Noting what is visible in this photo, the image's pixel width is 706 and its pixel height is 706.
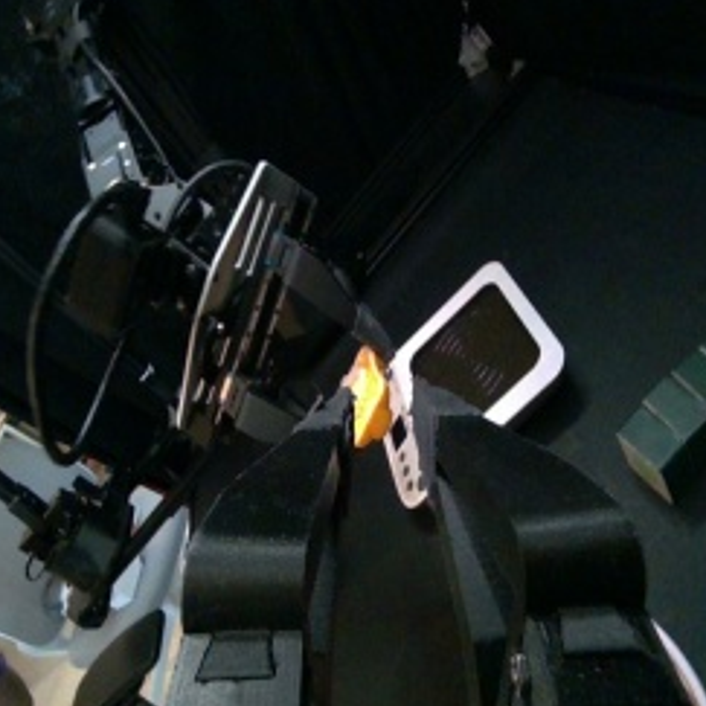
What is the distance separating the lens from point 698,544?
26.5 cm

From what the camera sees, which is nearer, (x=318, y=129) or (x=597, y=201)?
(x=597, y=201)

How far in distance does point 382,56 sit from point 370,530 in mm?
579

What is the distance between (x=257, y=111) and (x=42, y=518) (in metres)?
0.622

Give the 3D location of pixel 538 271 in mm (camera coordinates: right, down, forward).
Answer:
(193, -63, 470)

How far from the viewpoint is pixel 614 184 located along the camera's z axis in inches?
18.10

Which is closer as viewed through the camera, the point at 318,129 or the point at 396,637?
the point at 396,637

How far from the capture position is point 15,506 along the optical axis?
759 mm

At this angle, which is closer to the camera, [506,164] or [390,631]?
[390,631]

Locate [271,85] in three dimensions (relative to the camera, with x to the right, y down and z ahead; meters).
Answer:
(-0.127, -0.313, 0.710)

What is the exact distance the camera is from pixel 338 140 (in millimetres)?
775

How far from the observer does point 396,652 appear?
36.3cm

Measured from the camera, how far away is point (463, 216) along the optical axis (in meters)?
0.624

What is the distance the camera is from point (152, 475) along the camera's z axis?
76.8cm

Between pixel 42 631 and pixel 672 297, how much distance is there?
1970mm

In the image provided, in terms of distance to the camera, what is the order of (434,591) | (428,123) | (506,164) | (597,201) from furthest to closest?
(428,123), (506,164), (597,201), (434,591)

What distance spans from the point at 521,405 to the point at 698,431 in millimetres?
129

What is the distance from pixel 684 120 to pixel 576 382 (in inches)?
9.53

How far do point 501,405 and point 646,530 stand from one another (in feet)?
0.429

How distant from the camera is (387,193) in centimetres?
78.5

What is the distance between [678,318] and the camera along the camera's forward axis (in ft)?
1.122

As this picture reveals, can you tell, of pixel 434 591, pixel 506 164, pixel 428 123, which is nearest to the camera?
pixel 434 591

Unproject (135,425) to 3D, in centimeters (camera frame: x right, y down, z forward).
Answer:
(-38.0, 9.5, 79.7)
